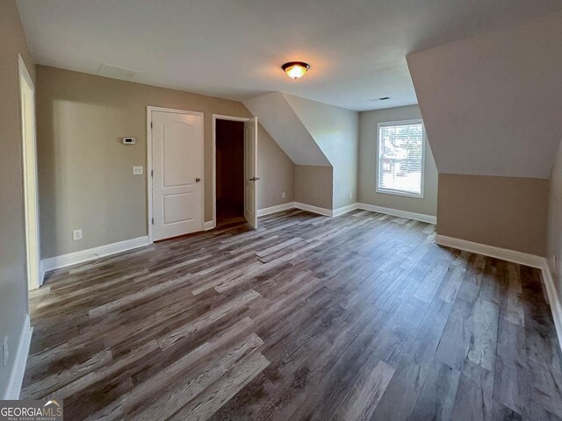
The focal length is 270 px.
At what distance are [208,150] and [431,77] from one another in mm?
3523

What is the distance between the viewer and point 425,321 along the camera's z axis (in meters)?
2.29

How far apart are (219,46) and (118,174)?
91.7 inches

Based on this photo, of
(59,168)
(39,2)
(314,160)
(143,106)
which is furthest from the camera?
(314,160)

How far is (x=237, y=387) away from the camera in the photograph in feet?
5.36

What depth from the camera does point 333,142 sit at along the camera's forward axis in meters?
5.75

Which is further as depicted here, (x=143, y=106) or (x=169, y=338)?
(x=143, y=106)

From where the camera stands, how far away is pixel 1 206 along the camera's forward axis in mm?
1426

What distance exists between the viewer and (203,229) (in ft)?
16.1

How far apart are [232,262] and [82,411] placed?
2.12 meters

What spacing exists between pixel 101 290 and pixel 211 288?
1.14 m

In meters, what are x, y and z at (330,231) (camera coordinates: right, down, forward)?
(0.90, 0.39, 4.86)

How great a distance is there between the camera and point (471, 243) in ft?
13.0

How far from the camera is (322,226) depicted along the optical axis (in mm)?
5207

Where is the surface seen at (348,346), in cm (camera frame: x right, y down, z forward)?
(50, 102, 198)

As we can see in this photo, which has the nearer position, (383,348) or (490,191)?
(383,348)

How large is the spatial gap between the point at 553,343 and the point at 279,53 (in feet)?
11.4

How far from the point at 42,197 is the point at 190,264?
192 centimetres

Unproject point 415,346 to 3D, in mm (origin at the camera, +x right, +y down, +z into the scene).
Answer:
(1006, 1019, 1990)

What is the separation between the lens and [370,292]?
109 inches

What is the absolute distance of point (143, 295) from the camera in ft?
8.89

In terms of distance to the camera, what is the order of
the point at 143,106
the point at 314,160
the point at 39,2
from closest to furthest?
the point at 39,2 < the point at 143,106 < the point at 314,160

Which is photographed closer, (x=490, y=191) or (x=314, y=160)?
(x=490, y=191)
